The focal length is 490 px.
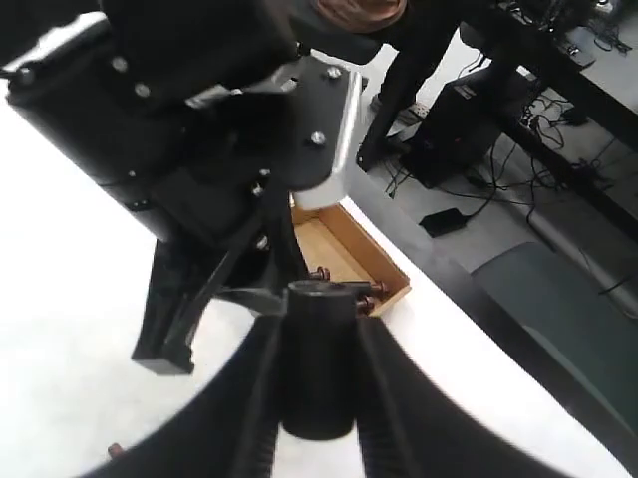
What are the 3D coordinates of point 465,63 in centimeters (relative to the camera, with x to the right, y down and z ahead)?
(69.7, -73.8, 237.2)

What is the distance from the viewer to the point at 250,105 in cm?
20.5

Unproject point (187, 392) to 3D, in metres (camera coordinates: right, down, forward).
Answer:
(-0.116, 0.154, 0.430)

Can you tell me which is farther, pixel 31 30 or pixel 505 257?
pixel 505 257

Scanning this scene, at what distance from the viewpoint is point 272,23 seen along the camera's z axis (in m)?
0.168

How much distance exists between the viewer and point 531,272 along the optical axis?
1.097 meters

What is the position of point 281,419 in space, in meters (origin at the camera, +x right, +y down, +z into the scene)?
(-0.009, 0.045, 0.109)

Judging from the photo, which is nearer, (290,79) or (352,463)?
(290,79)

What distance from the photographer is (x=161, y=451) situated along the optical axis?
0.065 meters

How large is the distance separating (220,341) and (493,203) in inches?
62.48

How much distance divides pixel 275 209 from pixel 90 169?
80 mm

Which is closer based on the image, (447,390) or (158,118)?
(158,118)

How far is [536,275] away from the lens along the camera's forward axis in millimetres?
1096

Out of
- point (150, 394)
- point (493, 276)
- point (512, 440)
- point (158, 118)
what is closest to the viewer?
point (158, 118)

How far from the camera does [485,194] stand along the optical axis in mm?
1881

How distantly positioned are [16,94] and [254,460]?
0.149m

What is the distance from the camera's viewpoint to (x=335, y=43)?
4.983ft

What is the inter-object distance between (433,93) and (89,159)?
2073 mm

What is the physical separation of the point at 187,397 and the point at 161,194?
29.0 cm

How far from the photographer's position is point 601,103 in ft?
3.648

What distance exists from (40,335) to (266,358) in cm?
41.0

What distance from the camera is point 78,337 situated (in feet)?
1.418

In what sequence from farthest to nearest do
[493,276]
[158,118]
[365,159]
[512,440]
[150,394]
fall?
[365,159], [493,276], [512,440], [150,394], [158,118]
